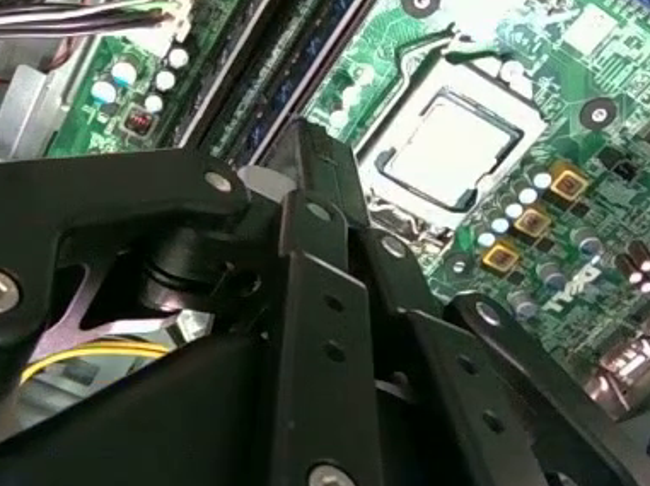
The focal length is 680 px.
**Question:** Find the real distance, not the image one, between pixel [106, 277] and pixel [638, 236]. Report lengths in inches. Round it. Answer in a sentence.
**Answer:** They're about 9 in apart.

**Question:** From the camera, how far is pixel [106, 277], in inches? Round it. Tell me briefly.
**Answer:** Depth: 4 in.

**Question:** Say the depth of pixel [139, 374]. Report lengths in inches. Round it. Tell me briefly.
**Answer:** Estimated at 3 in.

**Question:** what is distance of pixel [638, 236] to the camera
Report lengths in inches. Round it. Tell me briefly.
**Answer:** About 10 in.

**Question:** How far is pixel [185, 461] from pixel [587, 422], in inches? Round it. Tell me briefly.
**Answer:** Around 3 in.

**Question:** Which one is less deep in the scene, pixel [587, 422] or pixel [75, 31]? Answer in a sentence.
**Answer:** Pretty sure it's pixel [587, 422].

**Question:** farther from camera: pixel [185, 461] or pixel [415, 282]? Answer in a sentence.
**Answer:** Pixel [415, 282] is farther.

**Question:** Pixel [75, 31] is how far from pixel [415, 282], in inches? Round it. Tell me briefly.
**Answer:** Somewhere around 4 in.

